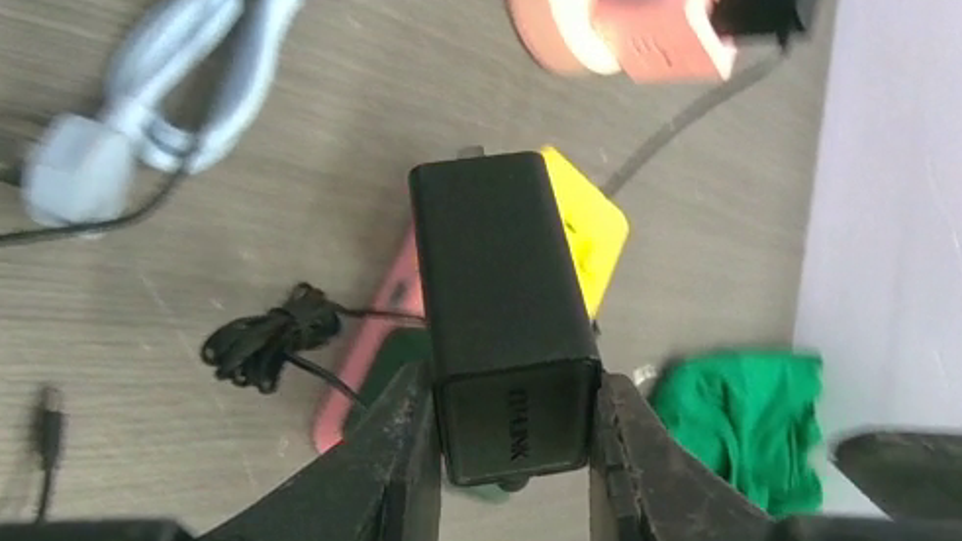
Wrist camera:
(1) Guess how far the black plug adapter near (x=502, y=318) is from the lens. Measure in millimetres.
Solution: 130 millimetres
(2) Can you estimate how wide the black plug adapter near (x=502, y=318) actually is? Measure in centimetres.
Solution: 2.5 centimetres
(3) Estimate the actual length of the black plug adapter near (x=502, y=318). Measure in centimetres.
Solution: 5.8 centimetres
